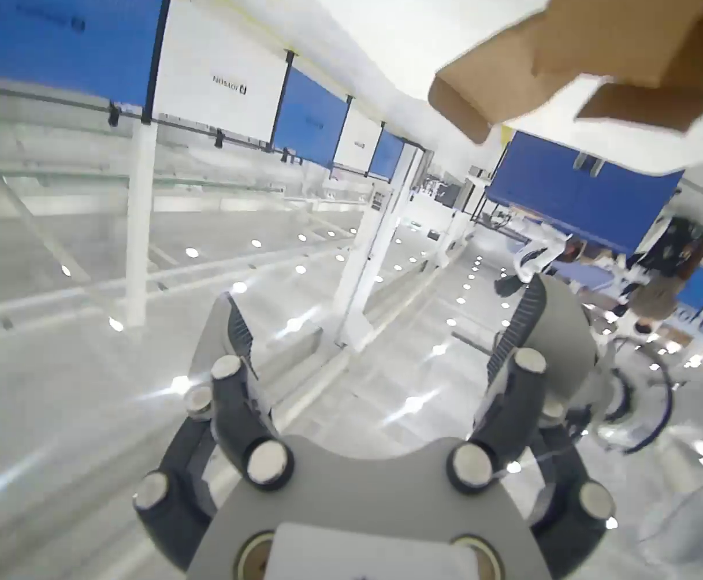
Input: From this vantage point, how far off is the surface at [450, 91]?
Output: ~198 mm
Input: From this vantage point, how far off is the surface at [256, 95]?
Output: ~3083 mm
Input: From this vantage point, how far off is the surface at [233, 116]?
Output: ~2968 mm
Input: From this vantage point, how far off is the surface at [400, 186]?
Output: ~5296 mm
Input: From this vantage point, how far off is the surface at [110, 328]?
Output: ~3353 mm
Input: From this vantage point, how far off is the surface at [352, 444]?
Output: ~4180 mm
